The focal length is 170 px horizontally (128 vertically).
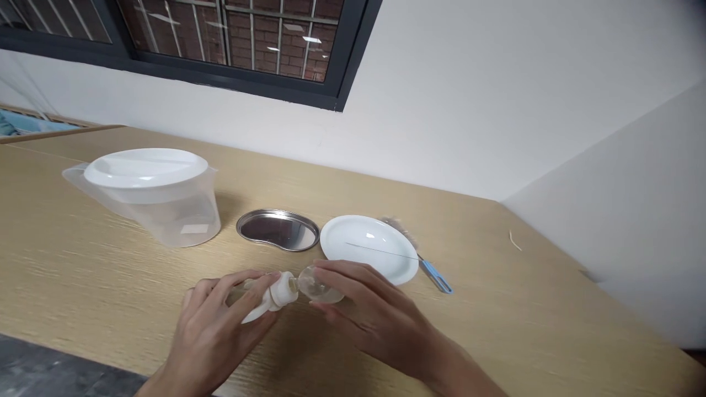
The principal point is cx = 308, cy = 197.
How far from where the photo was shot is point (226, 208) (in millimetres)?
473

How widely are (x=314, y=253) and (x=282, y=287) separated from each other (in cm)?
17.0

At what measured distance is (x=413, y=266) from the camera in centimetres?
32.1

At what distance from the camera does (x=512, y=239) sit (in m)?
0.539

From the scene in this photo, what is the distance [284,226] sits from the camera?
643 mm

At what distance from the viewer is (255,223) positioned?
0.597 m

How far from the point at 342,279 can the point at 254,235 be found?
51.3 cm

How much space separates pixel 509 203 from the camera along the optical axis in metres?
0.784

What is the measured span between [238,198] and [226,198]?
3.4 centimetres

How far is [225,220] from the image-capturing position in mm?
431

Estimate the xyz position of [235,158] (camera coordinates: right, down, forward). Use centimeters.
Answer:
(-27.9, -19.9, 65.1)

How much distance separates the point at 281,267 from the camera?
1.071 feet

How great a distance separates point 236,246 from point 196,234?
0.096 metres

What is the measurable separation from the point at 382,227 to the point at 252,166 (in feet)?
1.645

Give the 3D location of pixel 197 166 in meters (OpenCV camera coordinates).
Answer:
(-0.163, -0.062, 0.250)

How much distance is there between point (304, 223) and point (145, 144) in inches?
37.46

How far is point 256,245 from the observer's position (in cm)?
36.8

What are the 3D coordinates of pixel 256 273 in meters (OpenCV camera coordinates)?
(-0.070, 0.132, 0.226)
